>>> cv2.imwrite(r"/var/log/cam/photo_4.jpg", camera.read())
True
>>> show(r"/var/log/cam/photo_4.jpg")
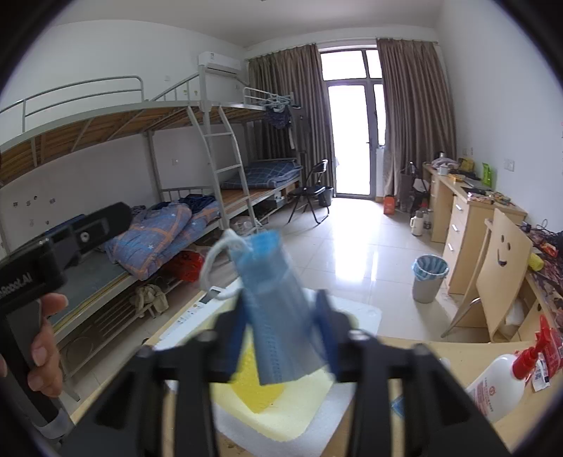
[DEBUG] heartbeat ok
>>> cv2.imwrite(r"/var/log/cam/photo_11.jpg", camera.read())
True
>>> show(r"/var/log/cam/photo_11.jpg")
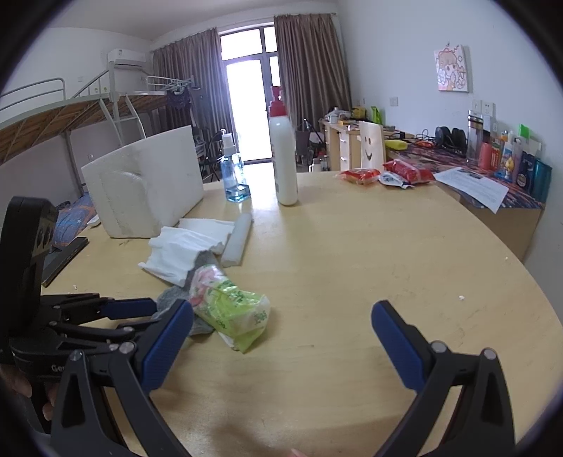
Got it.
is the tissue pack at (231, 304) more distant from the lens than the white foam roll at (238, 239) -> Nope.
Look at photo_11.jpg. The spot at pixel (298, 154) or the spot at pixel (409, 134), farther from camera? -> The spot at pixel (298, 154).
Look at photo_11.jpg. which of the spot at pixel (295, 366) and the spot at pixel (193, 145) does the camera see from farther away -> The spot at pixel (193, 145).
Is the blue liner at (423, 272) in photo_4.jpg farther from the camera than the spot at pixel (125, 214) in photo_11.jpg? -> Yep.
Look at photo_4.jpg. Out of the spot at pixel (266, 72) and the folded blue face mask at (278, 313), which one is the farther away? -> The spot at pixel (266, 72).
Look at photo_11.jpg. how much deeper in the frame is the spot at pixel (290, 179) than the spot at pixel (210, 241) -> About 0.08 m.
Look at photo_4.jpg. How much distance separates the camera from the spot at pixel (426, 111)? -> About 2.18 m.
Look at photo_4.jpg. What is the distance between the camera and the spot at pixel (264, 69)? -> About 2.90 m.
